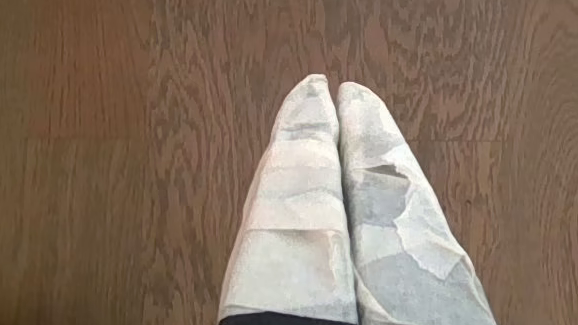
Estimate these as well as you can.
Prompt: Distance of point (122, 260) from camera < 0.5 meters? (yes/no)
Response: no

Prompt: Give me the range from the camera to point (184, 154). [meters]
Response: 0.684 meters

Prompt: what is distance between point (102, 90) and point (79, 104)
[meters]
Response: 0.029 meters

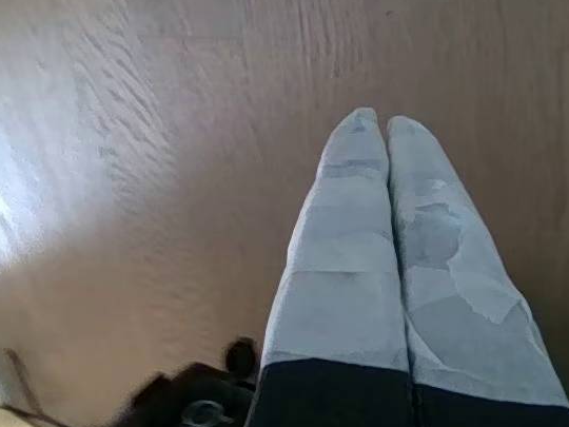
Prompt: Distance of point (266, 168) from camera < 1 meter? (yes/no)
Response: yes

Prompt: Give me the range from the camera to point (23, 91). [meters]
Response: 0.837 meters

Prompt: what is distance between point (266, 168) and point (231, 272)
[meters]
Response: 0.163 meters

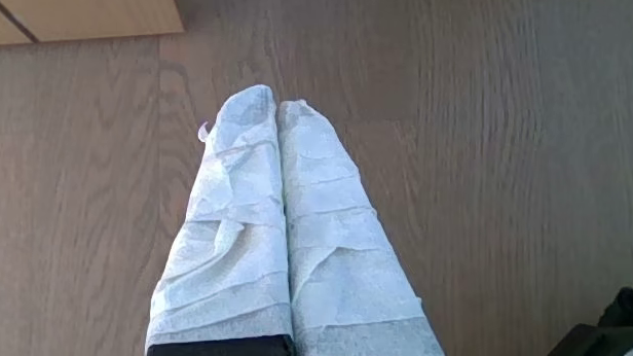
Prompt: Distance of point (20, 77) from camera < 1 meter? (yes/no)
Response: yes

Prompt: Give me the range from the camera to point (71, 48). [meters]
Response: 0.688 meters

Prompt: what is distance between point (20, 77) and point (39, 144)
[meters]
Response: 0.077 meters

